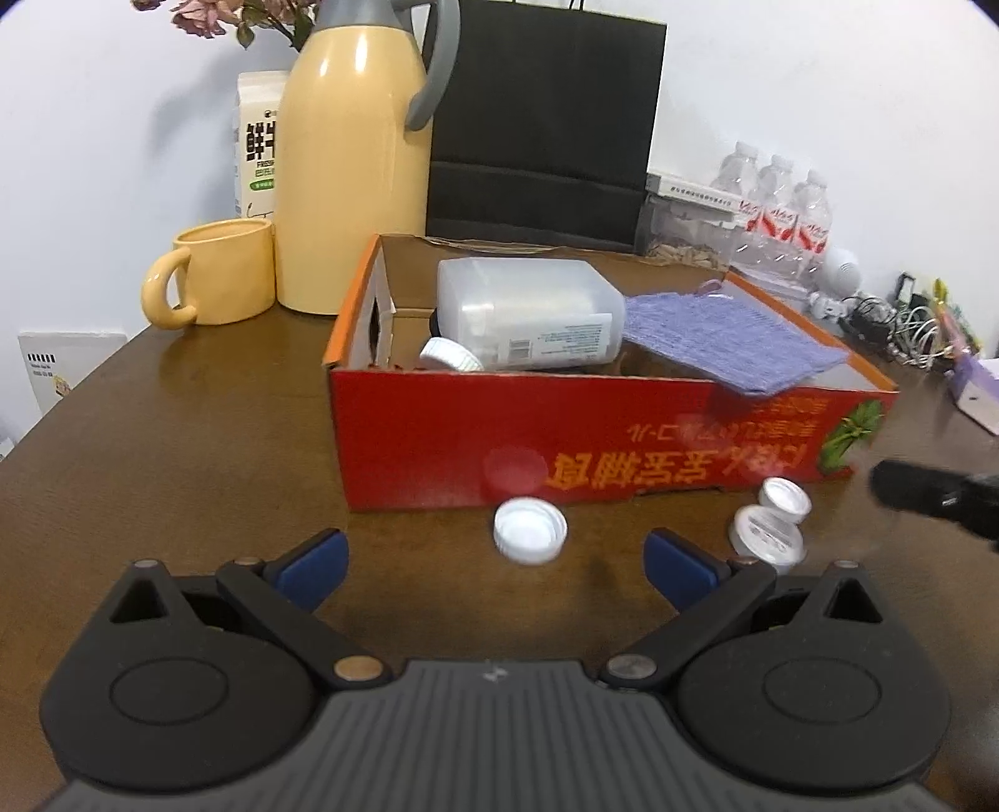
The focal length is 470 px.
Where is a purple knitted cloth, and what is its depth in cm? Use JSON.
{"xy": [750, 350], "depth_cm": 19.3}
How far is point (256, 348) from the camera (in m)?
0.315
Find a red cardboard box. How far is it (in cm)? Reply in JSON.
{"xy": [421, 438], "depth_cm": 17.5}
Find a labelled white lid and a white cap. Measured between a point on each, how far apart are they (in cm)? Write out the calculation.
Labelled white lid: pixel (761, 534), depth ≈ 19.3 cm
White cap: pixel (529, 528), depth ≈ 18.6 cm
Gap across the image ≈ 11.4 cm
Depth gap = 19.3 - 18.6 = 0.7 cm
Distance = sqrt(gap across the image^2 + depth gap^2) = sqrt(11.4^2 + 0.7^2) = 11.4 cm
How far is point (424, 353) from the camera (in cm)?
20.3
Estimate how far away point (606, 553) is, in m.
0.191
